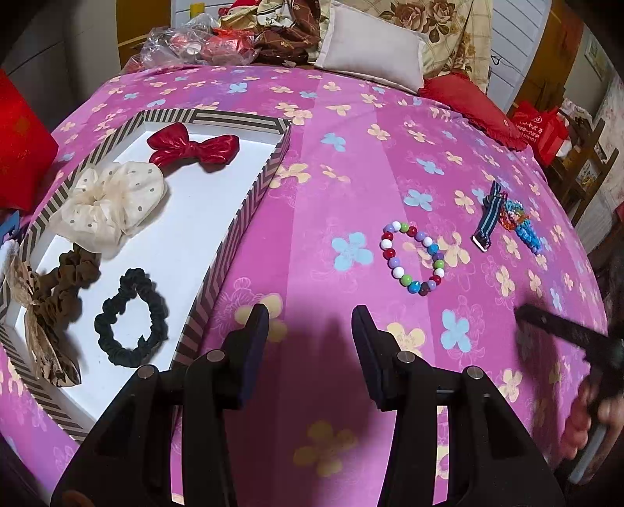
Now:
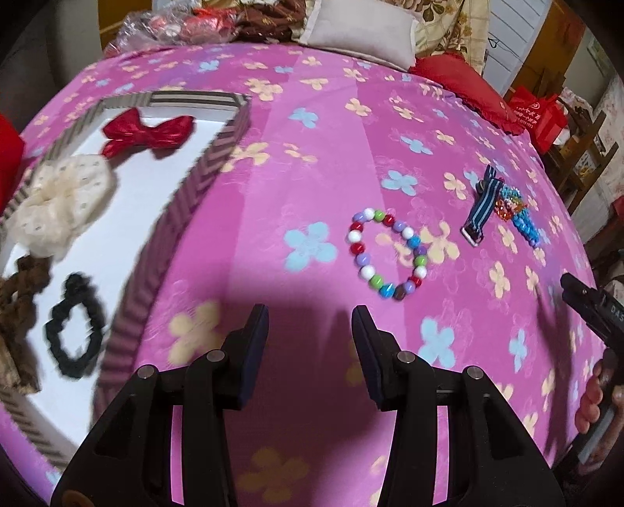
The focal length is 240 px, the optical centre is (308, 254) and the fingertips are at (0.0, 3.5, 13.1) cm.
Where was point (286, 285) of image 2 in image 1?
[335, 282]
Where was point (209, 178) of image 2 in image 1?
[263, 192]
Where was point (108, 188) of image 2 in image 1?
[162, 195]
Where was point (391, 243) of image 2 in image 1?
[415, 250]
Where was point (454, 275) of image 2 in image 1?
[466, 276]
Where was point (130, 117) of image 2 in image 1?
[177, 131]
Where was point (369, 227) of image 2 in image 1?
[397, 236]
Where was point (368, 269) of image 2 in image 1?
[398, 269]
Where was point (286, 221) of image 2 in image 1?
[331, 231]
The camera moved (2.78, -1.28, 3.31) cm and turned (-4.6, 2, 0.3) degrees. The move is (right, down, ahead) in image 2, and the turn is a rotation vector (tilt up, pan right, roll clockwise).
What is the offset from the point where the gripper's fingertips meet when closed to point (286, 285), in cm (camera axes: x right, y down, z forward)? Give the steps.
Match in image 1: (335, 282)
Lens distortion: small
Without the rotation = (335, 282) rotated by (4.6, -2, -0.3) degrees = (326, 262)
Shift in x = 326 - 286 = 40 px
Pixels from centre = 326 - 308 = 18 px
Depth = (focal length · move right - pixels from centre · move ahead) / shift = (240 · 2.78 - 18 · 3.31) / 40 = (667.2 - 59.58) / 40 = 607.62 / 40 = 15.2 cm
Right of the camera = (x - centre x) · depth / focal length = (286 - 308) · 15.2 / 240 = -1.4 cm
Down from the camera = (y - centre y) · depth / focal length = (285 - 254) · 15.2 / 240 = 2.0 cm
From the fingertips = (right, down, depth) - fingertips = (-1.4, 2.0, 15.2) - (0.0, 3.5, 13.1) = (-1.4, -1.5, 2.1) cm
Is that point where the fingertips would close? no
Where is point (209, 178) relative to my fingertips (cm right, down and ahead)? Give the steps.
Match in image 1: (263, 192)
Lens distortion: too large to triangulate
Depth by eye ≈ 16.7 cm
Right of the camera ≈ -7.6 cm
Down from the camera ≈ -5.9 cm
From the fingertips = (right, down, depth) - fingertips = (-7.6, -5.9, 16.7) - (0.0, 3.5, 13.1) = (-7.6, -9.4, 3.6) cm
Is that point where the fingertips would close? no
